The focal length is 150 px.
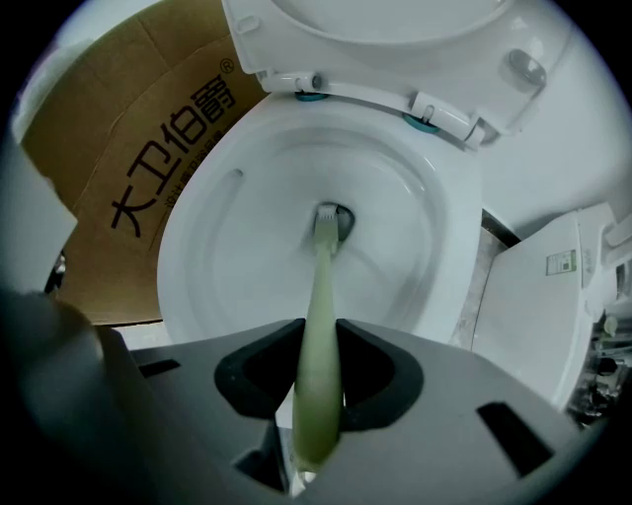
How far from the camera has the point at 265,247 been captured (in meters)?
0.283

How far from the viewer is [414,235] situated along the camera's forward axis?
0.606ft

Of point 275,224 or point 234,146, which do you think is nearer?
point 234,146

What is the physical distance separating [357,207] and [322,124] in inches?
6.60

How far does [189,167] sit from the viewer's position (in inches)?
8.68

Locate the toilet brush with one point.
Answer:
(323, 265)

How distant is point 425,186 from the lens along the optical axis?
0.151 meters

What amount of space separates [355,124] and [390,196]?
0.121 metres

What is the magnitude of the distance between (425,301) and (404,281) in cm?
6.7

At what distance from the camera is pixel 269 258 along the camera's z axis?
28.4cm

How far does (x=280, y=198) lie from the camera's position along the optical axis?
11.27 inches

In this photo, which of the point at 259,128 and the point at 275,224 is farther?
the point at 275,224

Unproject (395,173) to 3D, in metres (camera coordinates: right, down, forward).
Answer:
(0.113, -0.112, 0.193)

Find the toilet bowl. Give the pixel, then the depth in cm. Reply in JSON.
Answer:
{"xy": [202, 251], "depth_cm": 19.6}

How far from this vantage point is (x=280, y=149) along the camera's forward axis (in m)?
0.228

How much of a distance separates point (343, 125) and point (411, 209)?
0.153 metres

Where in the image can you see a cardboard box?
[129, 187]

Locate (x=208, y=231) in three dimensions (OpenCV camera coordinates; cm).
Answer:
(-17.3, -2.7, 20.3)

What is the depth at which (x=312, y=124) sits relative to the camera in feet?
0.599

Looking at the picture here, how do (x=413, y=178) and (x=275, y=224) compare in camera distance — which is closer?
(x=413, y=178)
